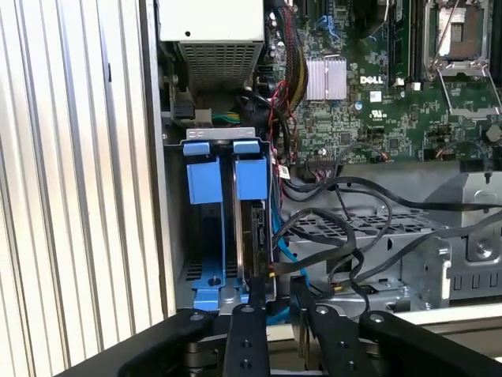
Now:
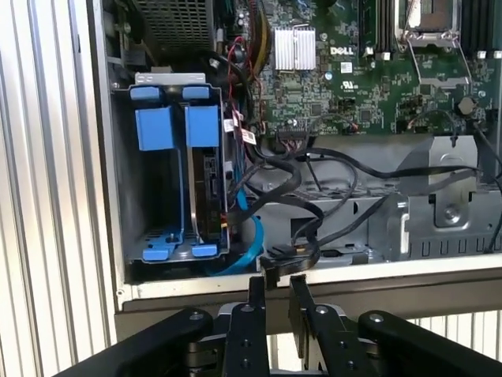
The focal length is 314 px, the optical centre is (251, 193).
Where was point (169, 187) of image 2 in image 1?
[200, 217]
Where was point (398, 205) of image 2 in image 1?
[440, 251]
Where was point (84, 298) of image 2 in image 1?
[115, 324]
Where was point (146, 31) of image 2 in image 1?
[189, 76]
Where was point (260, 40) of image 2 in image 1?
[297, 79]
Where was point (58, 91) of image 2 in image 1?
[90, 121]
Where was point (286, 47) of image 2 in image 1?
[317, 77]
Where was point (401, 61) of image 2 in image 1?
[430, 89]
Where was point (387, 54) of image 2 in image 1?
[418, 84]
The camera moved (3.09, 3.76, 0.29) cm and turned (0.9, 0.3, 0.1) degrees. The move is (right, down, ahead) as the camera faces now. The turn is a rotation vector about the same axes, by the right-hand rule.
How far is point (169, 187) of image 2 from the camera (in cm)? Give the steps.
In image 1: (200, 217)
Lens distortion: small
Corrected for the turn = (200, 217) rotated by (-0.9, -0.3, -0.1) degrees = (198, 222)
Disparity in y = 222 - 187 = 35 px
Pixels from centre = 222 - 193 = 29 px
Depth = (focal length * move down - pixels from centre * move ahead) / disparity = (314 * 3.76 - 29 * 0.29) / 35 = (1180.64 - 8.41) / 35 = 1172.23 / 35 = 33.5 cm
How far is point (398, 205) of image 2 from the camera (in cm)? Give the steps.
In image 1: (440, 251)
Lens distortion: small
Corrected for the turn = (440, 251) rotated by (-0.9, -0.3, -0.1) degrees = (438, 256)
Disparity in y = 256 - 205 = 51 px
Pixels from centre = 256 - 193 = 63 px
Depth = (focal length * move down - pixels from centre * move ahead) / disparity = (314 * 3.76 - 63 * 0.29) / 51 = (1180.64 - 18.27) / 51 = 1162.37 / 51 = 22.8 cm
